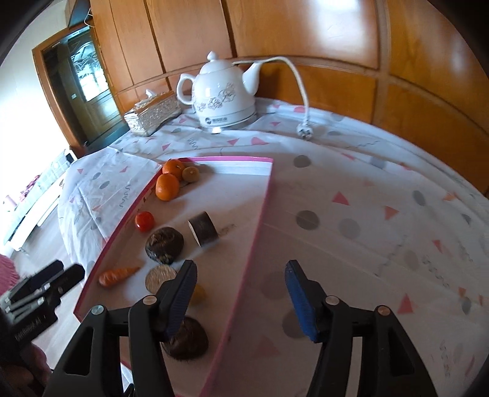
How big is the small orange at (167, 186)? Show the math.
Real size: about 4.1 cm
Opposite edges: (167, 173), (167, 201)
Size in the image = 201 - 173 = 28 px
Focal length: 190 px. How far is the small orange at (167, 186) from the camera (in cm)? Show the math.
Distance from the camera = focal length * real size / size in the image = 190 * 4.1 / 28 = 27.8 cm
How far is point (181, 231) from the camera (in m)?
0.23
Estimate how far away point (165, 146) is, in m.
0.41
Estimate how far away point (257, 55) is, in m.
0.35
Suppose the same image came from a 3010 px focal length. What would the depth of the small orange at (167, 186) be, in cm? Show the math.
Distance from the camera = focal length * real size / size in the image = 3010 * 4.1 / 28 = 440.7 cm
